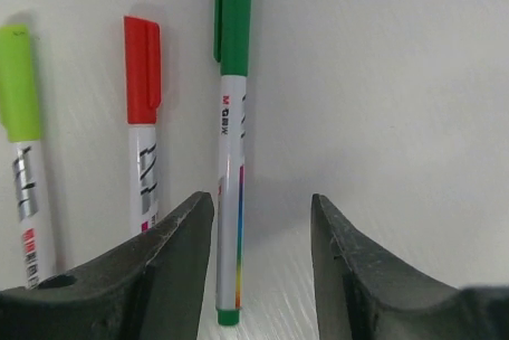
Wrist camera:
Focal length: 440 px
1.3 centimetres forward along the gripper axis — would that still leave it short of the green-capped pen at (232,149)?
yes

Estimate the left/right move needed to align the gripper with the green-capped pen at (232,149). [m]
0.020 metres left

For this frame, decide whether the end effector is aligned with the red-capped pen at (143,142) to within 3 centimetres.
no

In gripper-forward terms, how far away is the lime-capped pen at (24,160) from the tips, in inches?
0.6 inches

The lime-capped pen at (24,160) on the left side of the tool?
yes

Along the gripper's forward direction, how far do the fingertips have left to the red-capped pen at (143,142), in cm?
2.7 centimetres

